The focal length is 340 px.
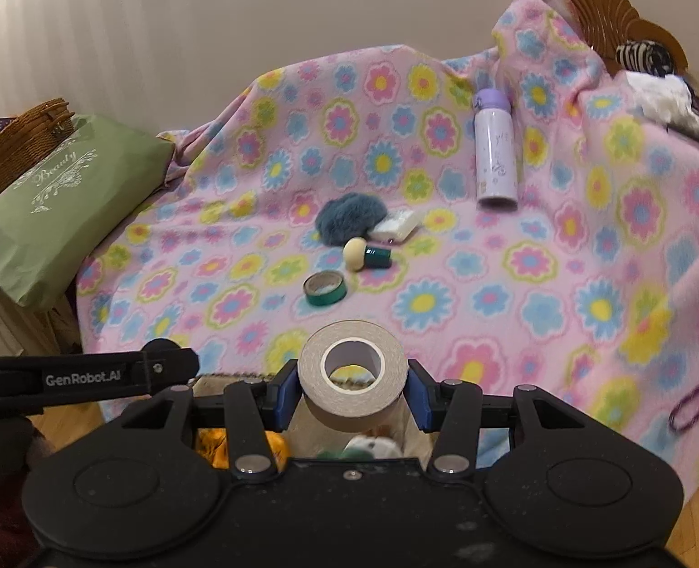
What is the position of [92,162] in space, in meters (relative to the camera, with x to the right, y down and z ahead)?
(-0.502, -0.237, 0.485)

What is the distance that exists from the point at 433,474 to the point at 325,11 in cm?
65.1

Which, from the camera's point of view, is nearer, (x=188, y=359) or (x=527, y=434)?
(x=527, y=434)

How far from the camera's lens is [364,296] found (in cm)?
36.9

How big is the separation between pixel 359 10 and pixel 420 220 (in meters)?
0.391

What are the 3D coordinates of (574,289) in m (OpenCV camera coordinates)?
(0.237, 0.005, 0.299)

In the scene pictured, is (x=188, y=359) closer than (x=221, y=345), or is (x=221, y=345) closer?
(x=188, y=359)

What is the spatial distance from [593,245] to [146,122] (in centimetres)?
88.7

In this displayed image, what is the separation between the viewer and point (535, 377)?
24.7cm

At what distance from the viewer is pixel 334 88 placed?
49.8 cm

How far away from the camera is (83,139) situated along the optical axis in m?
0.500

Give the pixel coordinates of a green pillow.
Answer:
[59, 212]

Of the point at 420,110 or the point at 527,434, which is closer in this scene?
the point at 527,434

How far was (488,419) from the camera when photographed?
0.280 feet

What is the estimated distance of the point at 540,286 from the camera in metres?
0.311

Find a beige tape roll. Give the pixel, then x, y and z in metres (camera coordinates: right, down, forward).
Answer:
[311,371], at (-0.015, 0.033, 0.126)

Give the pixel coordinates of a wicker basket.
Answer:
(28, 139)

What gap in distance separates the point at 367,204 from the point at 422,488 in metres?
0.415

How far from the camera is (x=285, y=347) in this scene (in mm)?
328

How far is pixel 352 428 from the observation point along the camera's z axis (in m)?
0.121
